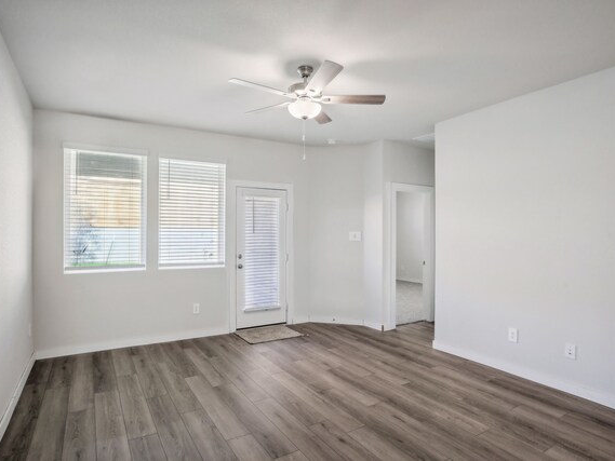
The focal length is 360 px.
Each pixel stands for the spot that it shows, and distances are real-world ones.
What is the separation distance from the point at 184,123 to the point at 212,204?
1.05 meters

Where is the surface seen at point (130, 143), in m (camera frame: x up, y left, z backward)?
(1.02, 2.07, -4.19)

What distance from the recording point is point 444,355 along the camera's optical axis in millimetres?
4097

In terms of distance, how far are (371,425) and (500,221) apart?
7.71ft

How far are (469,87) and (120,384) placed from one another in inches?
159

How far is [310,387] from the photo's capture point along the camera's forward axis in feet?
10.5

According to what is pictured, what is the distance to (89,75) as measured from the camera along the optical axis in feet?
9.65

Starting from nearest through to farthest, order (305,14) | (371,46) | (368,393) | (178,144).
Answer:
(305,14), (371,46), (368,393), (178,144)

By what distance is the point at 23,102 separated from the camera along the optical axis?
315cm

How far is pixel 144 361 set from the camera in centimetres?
374

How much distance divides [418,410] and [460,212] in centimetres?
219

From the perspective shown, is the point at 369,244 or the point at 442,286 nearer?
the point at 442,286

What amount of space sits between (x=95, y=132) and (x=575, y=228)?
4.83m

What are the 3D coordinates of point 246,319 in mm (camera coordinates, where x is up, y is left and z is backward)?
(-1211, 831, -4959)

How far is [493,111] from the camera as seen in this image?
3.72 metres

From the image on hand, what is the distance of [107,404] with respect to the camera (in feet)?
9.23

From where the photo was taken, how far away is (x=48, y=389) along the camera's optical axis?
304cm

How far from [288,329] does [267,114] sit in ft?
9.29

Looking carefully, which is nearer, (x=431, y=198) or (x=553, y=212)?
(x=553, y=212)

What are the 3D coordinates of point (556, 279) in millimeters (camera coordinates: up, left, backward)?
(-426, -2177, -3262)

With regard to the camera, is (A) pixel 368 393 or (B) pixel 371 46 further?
(A) pixel 368 393

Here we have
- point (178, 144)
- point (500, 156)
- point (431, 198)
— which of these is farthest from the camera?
point (431, 198)

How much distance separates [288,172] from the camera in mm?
5260
